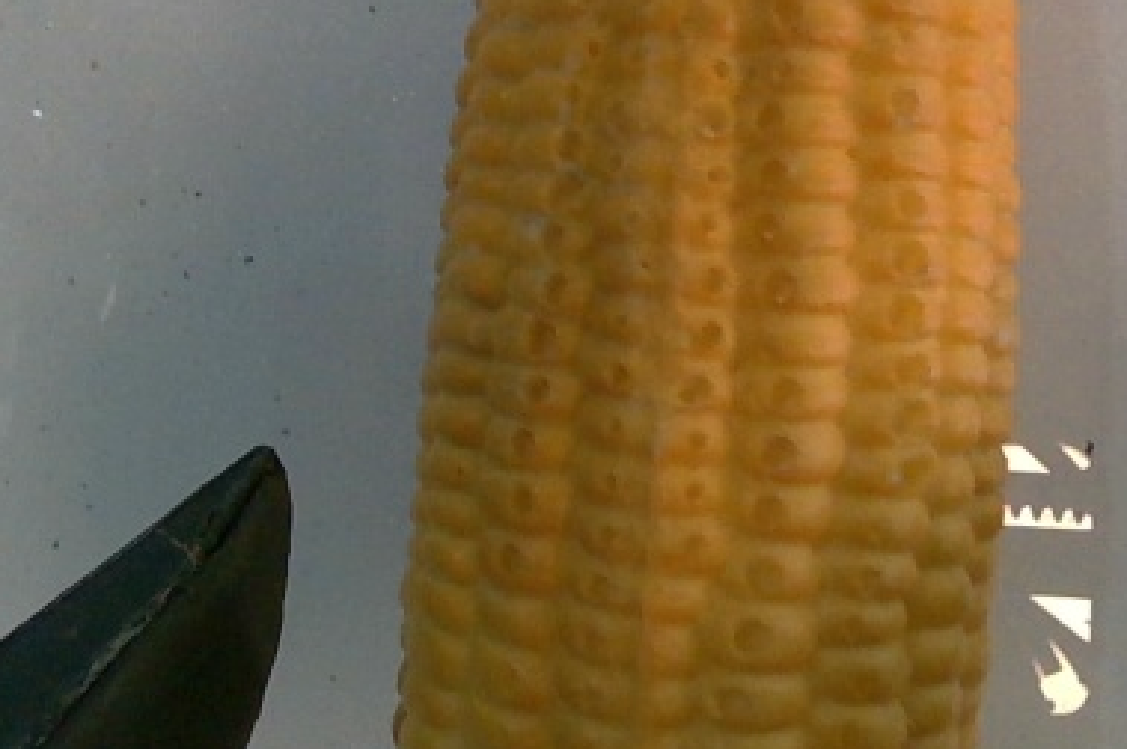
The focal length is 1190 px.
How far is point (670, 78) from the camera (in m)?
0.082
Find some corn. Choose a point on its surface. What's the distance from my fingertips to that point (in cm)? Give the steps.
Where the fingertips would meet: pixel (771, 500), depth: about 10.0 cm
Corn: pixel (715, 399), depth: about 8.0 cm
Ahead = object depth - fingertip depth = 8.0 - 10.0 = -2.0 cm
Right of the fingertips: about -0.5 cm
Down from the fingertips: about -1.1 cm
Straight-line distance = sqrt(ahead^2 + right^2 + down^2) = sqrt((-2.0)^2 + (-0.5)^2 + (-1.1)^2) = 2.3 cm
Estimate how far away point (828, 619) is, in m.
0.080
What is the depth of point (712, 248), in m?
0.080
